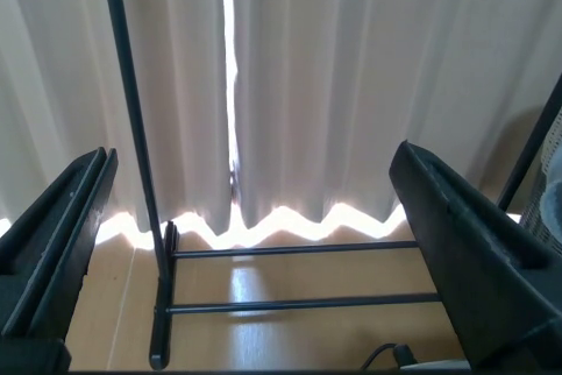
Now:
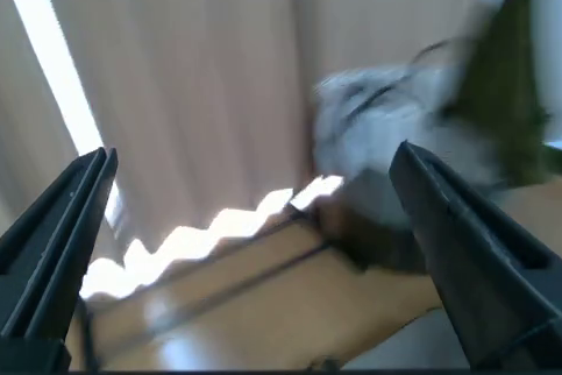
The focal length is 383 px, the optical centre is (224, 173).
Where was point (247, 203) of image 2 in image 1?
[384, 196]
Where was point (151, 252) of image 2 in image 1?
[258, 214]
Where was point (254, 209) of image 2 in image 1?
[389, 205]
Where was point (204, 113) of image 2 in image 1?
[377, 77]
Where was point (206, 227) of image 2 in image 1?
[326, 208]
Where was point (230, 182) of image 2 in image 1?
[375, 167]
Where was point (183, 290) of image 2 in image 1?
[280, 270]
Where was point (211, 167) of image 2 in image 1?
[358, 143]
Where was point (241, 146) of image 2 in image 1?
[407, 130]
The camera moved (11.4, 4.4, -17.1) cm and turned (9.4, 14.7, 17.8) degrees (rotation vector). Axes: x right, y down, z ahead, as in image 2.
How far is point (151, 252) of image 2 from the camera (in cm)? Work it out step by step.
In image 1: (258, 214)
Lens distortion: small
Without the rotation = (258, 214) rotated by (-9.4, -14.7, -17.8) degrees = (181, 282)
Shift in x = 181 - 151 = 30 px
Pixels from centre = 181 - 224 = -43 px
Depth = (focal length * move right - pixels from centre * move ahead) / shift = (383 * 11.4 - (-43) * (-17.1)) / 30 = (4366.2 - 735.3) / 30 = 3630.9 / 30 = 121.0 cm
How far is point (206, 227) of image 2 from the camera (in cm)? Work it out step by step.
In image 1: (326, 208)
Lens distortion: small
Without the rotation = (326, 208) rotated by (-9.4, -14.7, -17.8) degrees = (243, 252)
Shift in x = 243 - 206 = 37 px
Pixels from centre = 243 - 224 = 19 px
Depth = (focal length * move right - pixels from centre * move ahead) / shift = (383 * 11.4 - 19 * (-17.1)) / 37 = (4366.2 - (-324.9)) / 37 = 4691.1 / 37 = 126.8 cm
